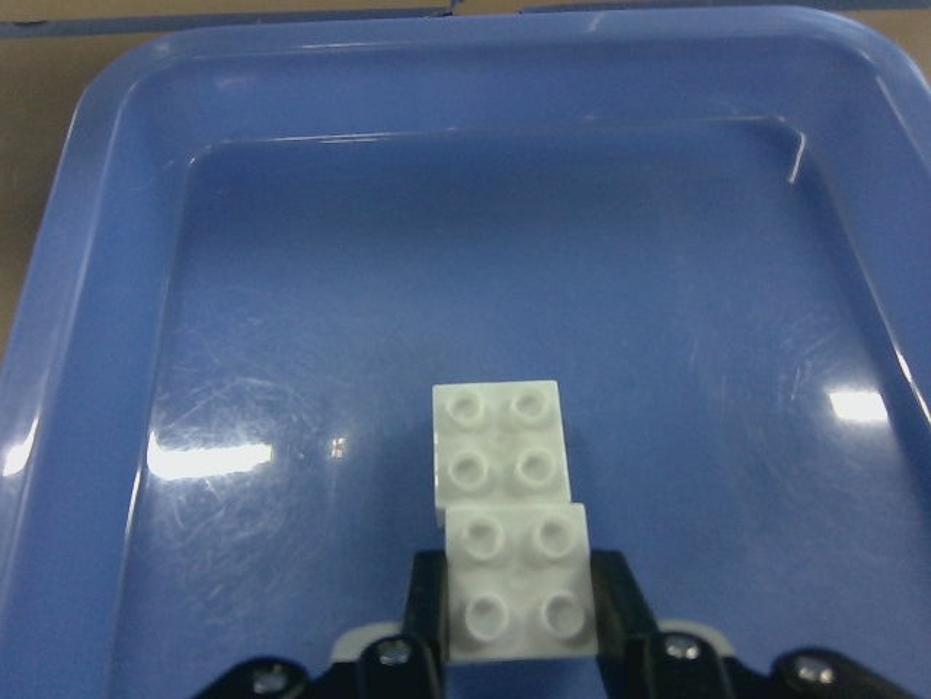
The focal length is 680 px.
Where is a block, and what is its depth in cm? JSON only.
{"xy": [521, 603], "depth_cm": 14.4}
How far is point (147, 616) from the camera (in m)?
0.165
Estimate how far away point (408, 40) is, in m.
0.221
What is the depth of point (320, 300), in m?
0.209
